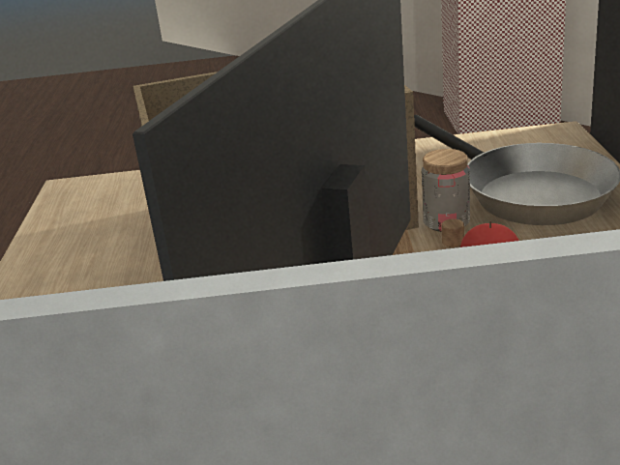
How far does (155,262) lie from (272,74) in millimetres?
664

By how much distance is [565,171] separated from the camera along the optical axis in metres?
1.364

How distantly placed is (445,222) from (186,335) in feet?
2.719

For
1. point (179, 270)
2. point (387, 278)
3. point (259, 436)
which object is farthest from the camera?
point (179, 270)

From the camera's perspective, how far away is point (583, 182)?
4.362 ft

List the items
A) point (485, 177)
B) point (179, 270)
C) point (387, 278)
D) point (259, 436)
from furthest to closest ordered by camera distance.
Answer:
1. point (485, 177)
2. point (179, 270)
3. point (259, 436)
4. point (387, 278)

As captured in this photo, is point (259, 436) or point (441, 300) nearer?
point (441, 300)

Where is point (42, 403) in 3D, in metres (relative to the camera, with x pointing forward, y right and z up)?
(0.428, -0.140, -0.090)

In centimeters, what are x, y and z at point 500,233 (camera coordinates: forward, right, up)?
(106.7, 25.0, -0.1)

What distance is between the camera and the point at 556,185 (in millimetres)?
1330

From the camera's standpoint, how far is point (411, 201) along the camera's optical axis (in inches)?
48.54

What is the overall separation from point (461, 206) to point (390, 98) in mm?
309

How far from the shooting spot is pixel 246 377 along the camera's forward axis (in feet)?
1.404

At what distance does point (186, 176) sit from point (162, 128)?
0.141ft

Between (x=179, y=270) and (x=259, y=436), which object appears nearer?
(x=259, y=436)

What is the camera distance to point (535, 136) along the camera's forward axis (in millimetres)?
1526

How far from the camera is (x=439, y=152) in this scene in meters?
1.226

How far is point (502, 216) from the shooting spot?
1247 mm

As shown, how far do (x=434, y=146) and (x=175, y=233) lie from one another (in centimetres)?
108.1

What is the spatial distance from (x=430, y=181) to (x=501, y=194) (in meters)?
0.179

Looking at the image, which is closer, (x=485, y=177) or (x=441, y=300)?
(x=441, y=300)

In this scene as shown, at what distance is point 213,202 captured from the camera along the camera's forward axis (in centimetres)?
55.7

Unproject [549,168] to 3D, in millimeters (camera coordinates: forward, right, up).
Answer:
(1377, 407, 108)
